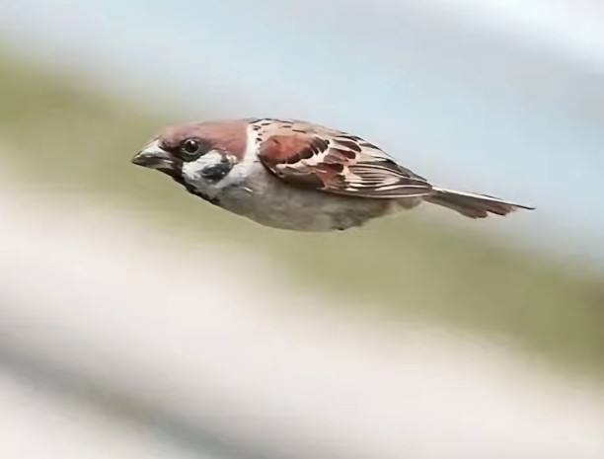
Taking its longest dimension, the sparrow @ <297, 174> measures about 138 millimeters.
